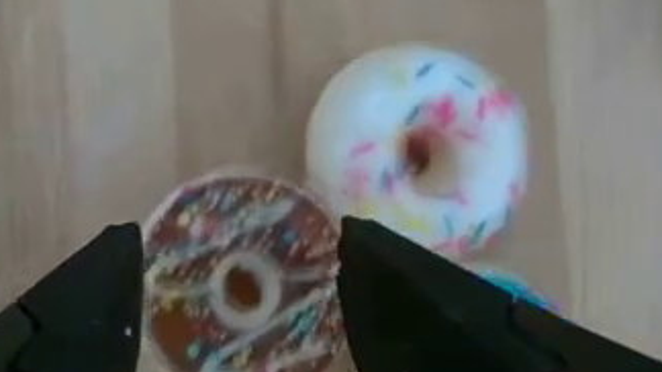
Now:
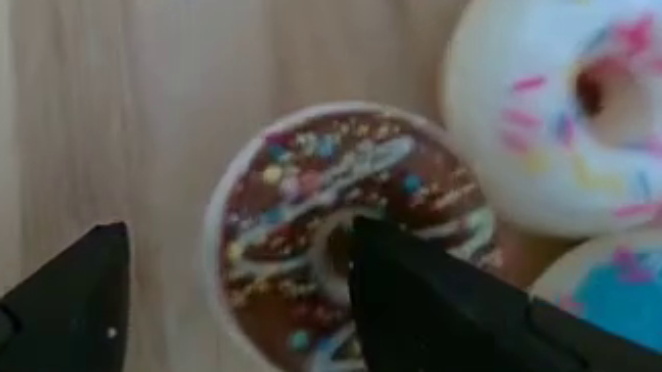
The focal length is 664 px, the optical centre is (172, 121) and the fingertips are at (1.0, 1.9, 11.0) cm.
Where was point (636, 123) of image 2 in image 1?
[448, 180]
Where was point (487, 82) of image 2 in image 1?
[337, 146]
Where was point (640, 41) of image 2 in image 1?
[446, 117]
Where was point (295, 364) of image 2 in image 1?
out of view
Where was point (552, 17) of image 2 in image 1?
[381, 97]
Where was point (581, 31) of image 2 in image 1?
[401, 108]
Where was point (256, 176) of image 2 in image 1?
[171, 221]
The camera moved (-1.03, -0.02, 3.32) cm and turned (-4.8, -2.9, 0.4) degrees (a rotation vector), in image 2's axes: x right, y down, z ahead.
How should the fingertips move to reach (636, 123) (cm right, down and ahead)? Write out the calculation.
Same point in image 1: (448, 180)
Lens distortion: small
Without the rotation = (448, 180) rotated by (4.8, 2.9, -0.4) degrees = (487, 123)
Disparity in x = 487 - 636 = -149 px
Pixels from centre = 487 - 172 = 315 px
Depth = (focal length · move right - pixels from centre · move ahead) / disparity = (664 · (-1.03) - 315 · 3.32) / (-149) = (-683.92 - 1045.8) / (-149) = -1729.72 / (-149) = 11.6 cm
Right of the camera = (x - centre x) · depth / focal length = (636 - 172) · 11.6 / 664 = 8.1 cm
Down from the camera = (y - centre y) · depth / focal length = (123 - 121) · 11.6 / 664 = 0.0 cm
Offset = (right, down, depth) - fingertips = (8.1, 0.0, 11.6) - (1.0, 1.9, 11.0) = (7.1, -1.9, 0.6) cm
Would the fingertips close on that exact spot? no
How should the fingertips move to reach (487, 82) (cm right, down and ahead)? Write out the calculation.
Same point in image 1: (337, 146)
Lens distortion: small
Without the rotation = (337, 146) rotated by (4.8, 2.9, -0.4) degrees = (373, 89)
Disparity in x = 373 - 487 = -114 px
Pixels from centre = 373 - 172 = 201 px
Depth = (focal length · move right - pixels from centre · move ahead) / disparity = (664 · (-1.03) - 201 · 3.32) / (-114) = (-683.92 - 667.32) / (-114) = -1351.24 / (-114) = 11.9 cm
Right of the camera = (x - centre x) · depth / focal length = (487 - 172) · 11.9 / 664 = 5.6 cm
Down from the camera = (y - centre y) · depth / focal length = (82 - 121) · 11.9 / 664 = -0.7 cm
Offset = (right, down, depth) - fingertips = (5.6, -0.7, 11.9) - (1.0, 1.9, 11.0) = (4.6, -2.6, 0.9) cm
Would the fingertips close on that exact spot? no
